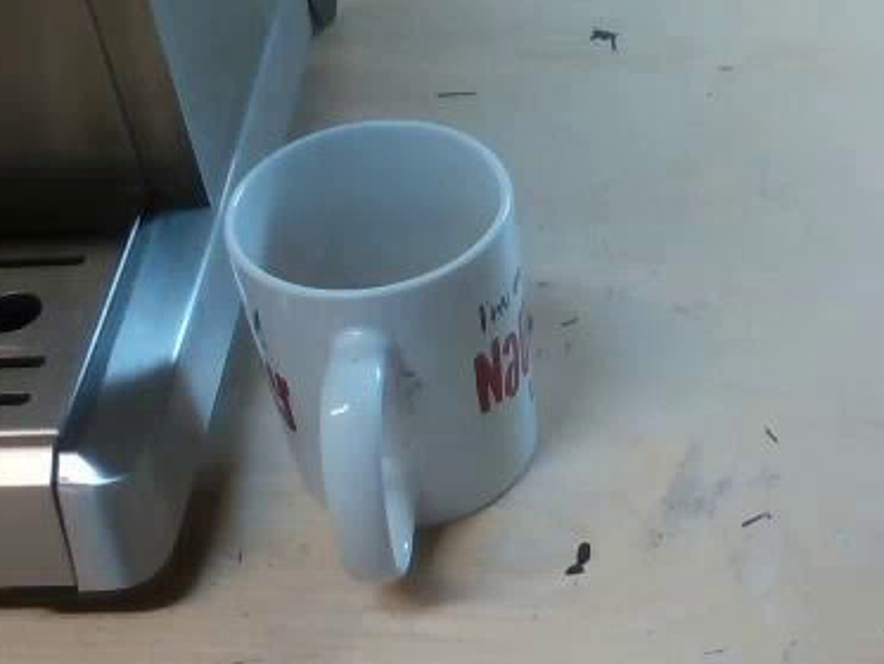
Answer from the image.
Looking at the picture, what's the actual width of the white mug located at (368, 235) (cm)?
7.7 cm.
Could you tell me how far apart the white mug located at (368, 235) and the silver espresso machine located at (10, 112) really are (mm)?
121 mm.
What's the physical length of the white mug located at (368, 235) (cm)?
12.2 cm.
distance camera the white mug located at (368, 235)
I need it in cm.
45.2 cm.
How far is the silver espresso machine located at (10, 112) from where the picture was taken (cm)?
46.1 cm.
